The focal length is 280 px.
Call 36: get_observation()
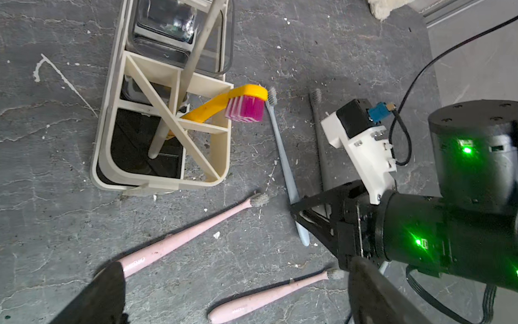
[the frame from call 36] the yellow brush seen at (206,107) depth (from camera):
17 cm
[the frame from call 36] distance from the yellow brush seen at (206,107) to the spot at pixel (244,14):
25 cm
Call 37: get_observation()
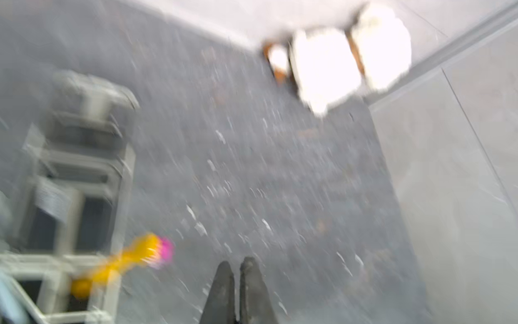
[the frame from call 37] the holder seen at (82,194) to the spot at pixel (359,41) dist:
53 cm
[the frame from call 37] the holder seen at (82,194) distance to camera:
30 cm
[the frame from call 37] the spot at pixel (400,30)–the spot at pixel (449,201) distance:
37 cm
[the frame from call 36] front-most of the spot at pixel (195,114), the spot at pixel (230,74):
the spot at pixel (195,114)
